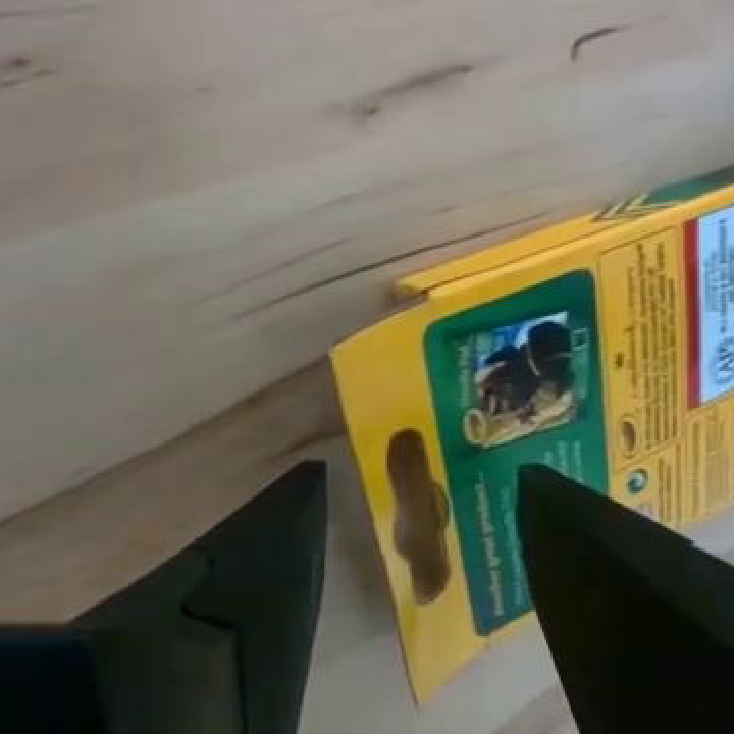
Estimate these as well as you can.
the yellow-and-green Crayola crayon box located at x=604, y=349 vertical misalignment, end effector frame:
up by 2.1 cm
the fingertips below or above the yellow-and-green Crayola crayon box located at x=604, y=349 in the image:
below
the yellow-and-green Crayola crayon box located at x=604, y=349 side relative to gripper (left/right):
right
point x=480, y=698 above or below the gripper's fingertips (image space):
below
